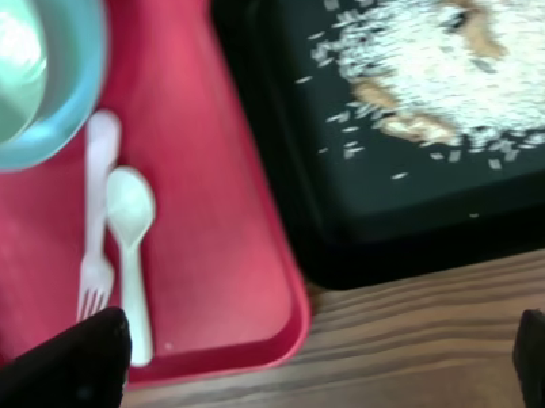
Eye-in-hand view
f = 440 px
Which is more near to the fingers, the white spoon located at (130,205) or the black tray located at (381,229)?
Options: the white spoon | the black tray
the black tray
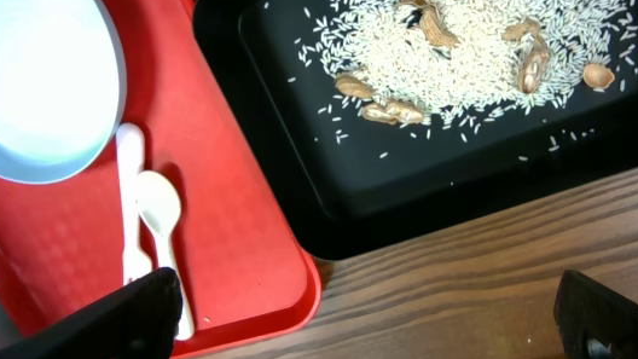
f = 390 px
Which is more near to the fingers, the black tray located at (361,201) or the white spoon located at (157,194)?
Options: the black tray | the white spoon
the black tray
